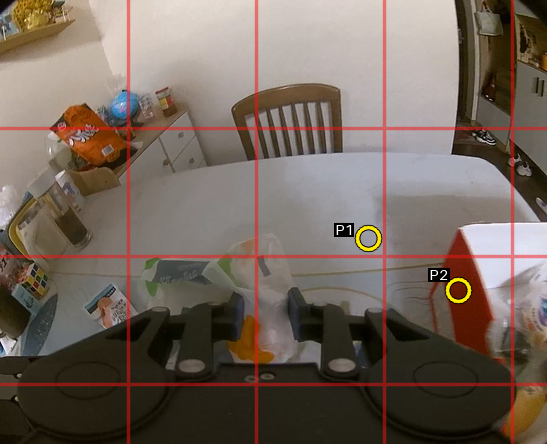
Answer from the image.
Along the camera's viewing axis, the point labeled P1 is 33.4 centimeters out.
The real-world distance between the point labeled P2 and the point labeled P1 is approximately 16.5 centimeters.
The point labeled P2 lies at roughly 17.8 centimeters from the camera.
